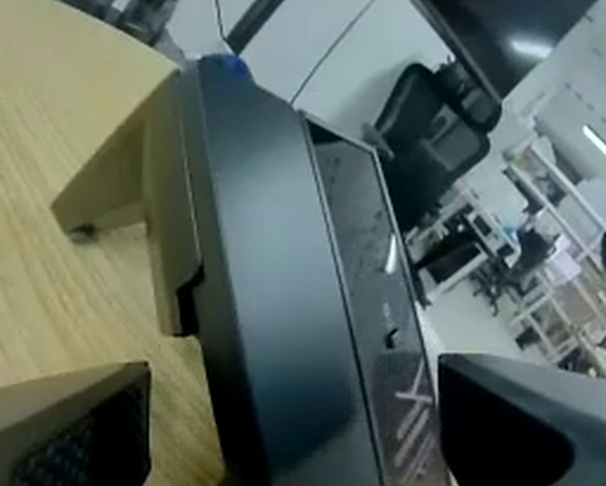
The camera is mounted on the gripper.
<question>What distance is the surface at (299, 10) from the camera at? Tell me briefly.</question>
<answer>109.3 cm or so.</answer>
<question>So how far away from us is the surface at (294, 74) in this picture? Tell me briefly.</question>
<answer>About 134.9 cm.</answer>
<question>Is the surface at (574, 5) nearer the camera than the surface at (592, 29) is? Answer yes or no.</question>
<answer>yes</answer>
